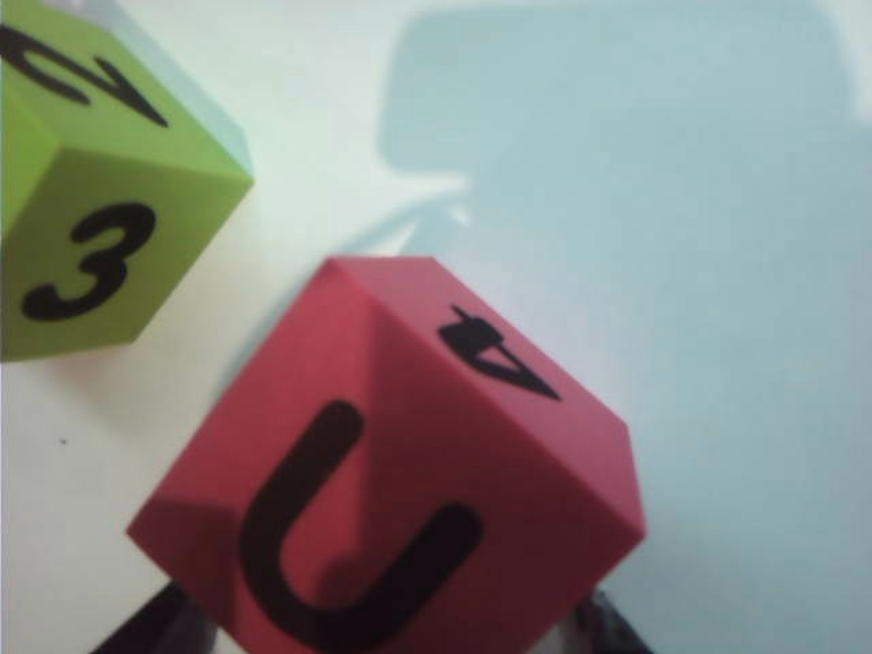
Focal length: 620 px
Sideways move to line up with the red block at pixel x=403, y=484, please. Use mm. Digits only. Use signs: + is right. 4
Sideways move to line up with the green block at pixel x=119, y=190, please. Use mm. Digits only. Positive means right. -48
How far forward of the tool tip is the green block at pixel x=119, y=190, along the tool axis, in mm? Digits only. 41
Please report the distance between the lens and the red block at pixel x=403, y=484. Use mm. Digits only. 77
